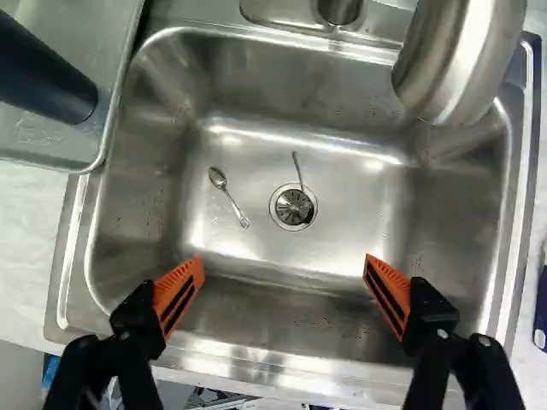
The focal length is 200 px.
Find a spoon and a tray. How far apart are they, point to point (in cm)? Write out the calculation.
Spoon: at (229, 196), depth ≈ 47.7 cm
Tray: at (60, 141), depth ≈ 26.6 cm
Difference in the image plane ≈ 18.5 cm
Depth difference = 47.7 − 26.6 = 21.1 cm
Total distance = √(difference in the image plane² + depth difference²) = √(18.5² + 21.1²) = 28.1 cm
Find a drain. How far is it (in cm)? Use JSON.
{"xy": [292, 207], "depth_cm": 48.3}
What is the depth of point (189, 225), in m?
0.46
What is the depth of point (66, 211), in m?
0.27
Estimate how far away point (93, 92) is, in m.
0.26
